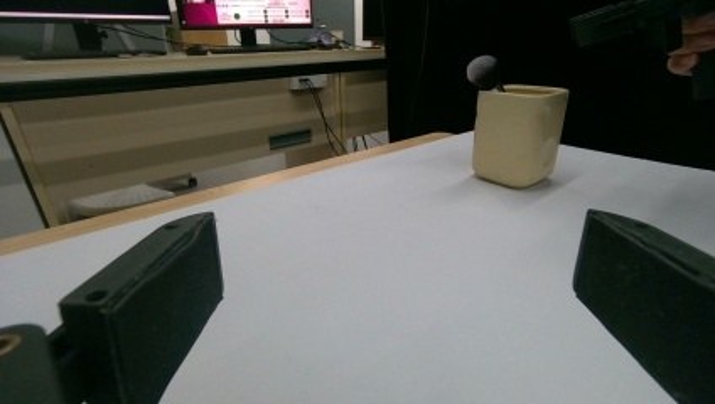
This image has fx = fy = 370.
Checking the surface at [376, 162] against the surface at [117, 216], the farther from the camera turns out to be the surface at [376, 162].
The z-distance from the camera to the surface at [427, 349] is 214 millimetres.
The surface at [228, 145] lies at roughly 1446 millimetres from the camera.
